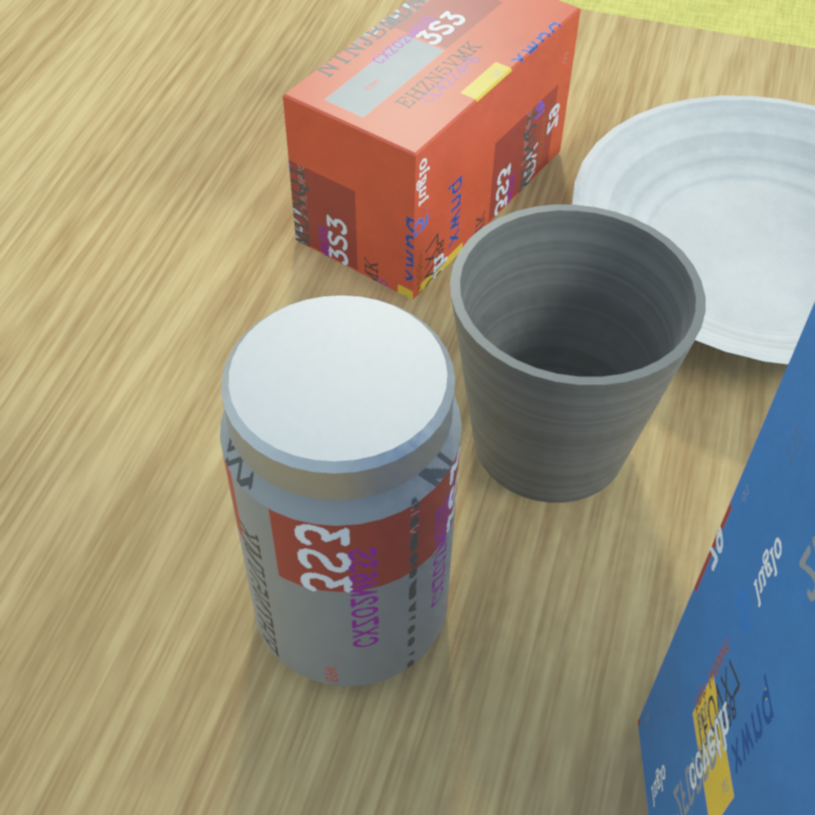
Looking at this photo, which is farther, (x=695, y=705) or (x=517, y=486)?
(x=517, y=486)

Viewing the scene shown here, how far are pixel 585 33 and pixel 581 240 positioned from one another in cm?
24.2

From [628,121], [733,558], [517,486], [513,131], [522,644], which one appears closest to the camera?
[733,558]

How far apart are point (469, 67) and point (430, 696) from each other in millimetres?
235

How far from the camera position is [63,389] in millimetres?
414

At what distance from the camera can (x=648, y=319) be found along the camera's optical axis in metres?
0.371

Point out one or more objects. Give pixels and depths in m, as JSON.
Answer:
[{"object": "box", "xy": [427, 131], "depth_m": 0.397}]

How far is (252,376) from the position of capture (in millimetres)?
268

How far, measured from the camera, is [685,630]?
10.96 inches

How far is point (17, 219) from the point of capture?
47.4 cm

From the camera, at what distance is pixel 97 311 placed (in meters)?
0.440

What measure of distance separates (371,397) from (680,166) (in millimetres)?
277

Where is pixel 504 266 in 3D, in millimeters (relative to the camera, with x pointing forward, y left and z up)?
(371, -33, 48)

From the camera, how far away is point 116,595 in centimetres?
35.9

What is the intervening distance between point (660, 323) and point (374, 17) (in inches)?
11.53

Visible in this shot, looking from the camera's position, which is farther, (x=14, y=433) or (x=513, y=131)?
(x=513, y=131)

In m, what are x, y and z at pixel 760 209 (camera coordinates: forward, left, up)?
(0.477, -0.153, 0.086)

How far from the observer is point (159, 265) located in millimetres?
457
